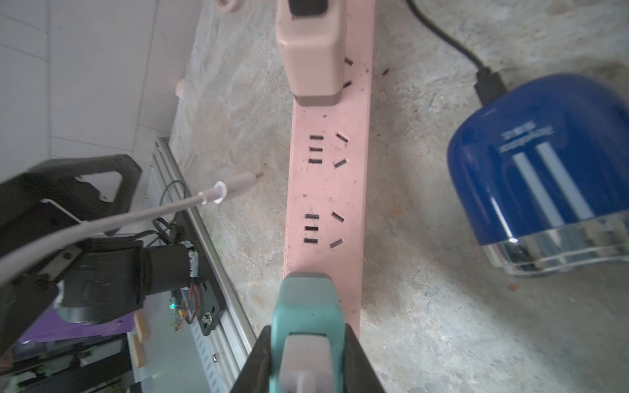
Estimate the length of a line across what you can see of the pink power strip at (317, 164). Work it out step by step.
True span ≈ 4.0 cm
Opposite edges: (289, 163), (366, 167)
Apparent span = √((366 - 289)² + (167 - 163)²) = 77 px
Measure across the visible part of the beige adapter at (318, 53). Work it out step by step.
True span ≈ 2.7 cm
Opposite edges: (280, 53), (344, 53)
Apparent span = 344 - 280 = 64 px
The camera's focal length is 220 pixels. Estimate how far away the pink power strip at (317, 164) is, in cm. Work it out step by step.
Distance = focal length × true span / apparent span = 220 × 4.0 / 77 = 11.4 cm
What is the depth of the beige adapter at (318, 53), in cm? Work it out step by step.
Distance = focal length × true span / apparent span = 220 × 2.7 / 64 = 9.3 cm
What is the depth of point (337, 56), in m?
0.092
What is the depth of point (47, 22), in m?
0.321
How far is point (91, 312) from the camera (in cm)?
23.8
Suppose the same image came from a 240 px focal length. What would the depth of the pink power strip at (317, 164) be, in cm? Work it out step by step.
Distance = focal length × true span / apparent span = 240 × 4.0 / 77 = 12.5 cm
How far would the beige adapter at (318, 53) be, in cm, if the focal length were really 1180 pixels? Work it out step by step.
Distance = focal length × true span / apparent span = 1180 × 2.7 / 64 = 49.8 cm
